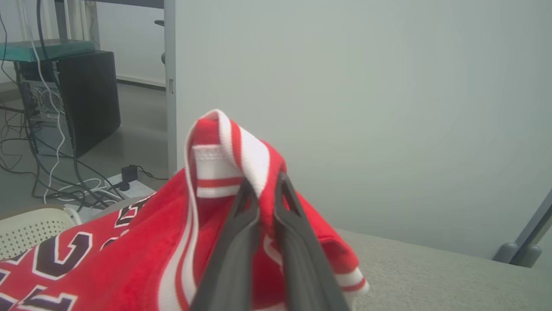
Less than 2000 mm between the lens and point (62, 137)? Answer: Yes
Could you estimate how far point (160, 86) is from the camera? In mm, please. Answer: The depth is 2431 mm.
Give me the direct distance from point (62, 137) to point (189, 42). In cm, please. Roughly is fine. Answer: About 87 cm, straight-line.
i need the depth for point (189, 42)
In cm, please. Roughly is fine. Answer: It's 56 cm away.
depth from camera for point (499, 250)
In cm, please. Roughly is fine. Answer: Roughly 67 cm from the viewpoint.
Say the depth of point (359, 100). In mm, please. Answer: The camera is 564 mm from point (359, 100).
